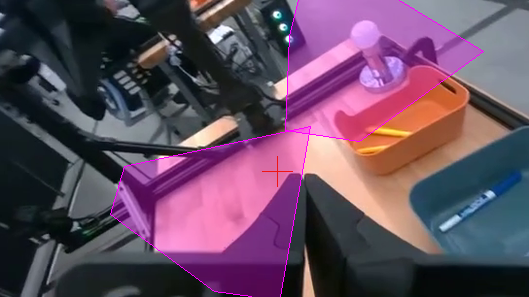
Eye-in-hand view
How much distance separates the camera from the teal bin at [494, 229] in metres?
Relative to the camera, the teal bin at [494, 229] sits at a depth of 0.41m.
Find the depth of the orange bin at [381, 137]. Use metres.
The estimated depth of the orange bin at [381, 137] from the camera is 0.61m.
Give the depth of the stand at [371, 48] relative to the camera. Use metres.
In this image, the depth of the stand at [371, 48] is roughly 0.65m.
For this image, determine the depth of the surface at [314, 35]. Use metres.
The surface at [314, 35] has a depth from the camera of 2.96m.
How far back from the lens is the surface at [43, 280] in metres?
Measured from the camera, the surface at [43, 280] is 2.41m away.
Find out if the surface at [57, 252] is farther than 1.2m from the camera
yes
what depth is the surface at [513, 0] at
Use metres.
Looking through the camera, the surface at [513, 0] is about 1.97m away.
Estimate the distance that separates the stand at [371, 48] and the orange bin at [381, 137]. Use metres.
Between the stand at [371, 48] and the orange bin at [381, 137], the distance is 0.19m.
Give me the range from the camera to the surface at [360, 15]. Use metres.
The estimated depth of the surface at [360, 15] from the camera is 2.81m.
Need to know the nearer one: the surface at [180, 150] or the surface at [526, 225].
From the camera's viewpoint, the closer of the surface at [180, 150] and the surface at [526, 225] is the surface at [526, 225].
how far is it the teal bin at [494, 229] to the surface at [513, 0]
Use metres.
The teal bin at [494, 229] and the surface at [513, 0] sit about 2.29m from each other.
